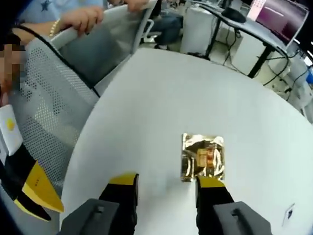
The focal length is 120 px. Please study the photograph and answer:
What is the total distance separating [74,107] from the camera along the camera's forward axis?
15.8 cm

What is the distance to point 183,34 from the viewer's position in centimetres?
123.2

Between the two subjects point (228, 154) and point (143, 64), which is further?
point (143, 64)

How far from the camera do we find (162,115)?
0.17 meters

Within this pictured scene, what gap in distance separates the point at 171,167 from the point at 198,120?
7.8 cm

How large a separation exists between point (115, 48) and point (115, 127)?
1.078 feet

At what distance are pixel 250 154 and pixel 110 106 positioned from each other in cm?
23.6

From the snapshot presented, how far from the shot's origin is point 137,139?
14.8 cm

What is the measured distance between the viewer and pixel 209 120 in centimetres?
16.4

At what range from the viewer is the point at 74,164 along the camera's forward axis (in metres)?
0.13

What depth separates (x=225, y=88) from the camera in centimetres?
20.0

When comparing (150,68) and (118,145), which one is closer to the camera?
(118,145)

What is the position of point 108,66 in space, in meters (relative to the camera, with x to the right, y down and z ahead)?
(-0.182, -0.188, 0.377)

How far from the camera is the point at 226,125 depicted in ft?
0.52

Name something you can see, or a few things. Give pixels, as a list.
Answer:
- mesh chair [52, 88]

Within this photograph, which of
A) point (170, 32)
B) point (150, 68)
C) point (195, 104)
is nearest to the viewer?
point (195, 104)

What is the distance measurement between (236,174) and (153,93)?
0.18 meters

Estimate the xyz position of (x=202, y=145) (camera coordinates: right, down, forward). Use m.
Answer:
(0.061, 0.037, 0.145)
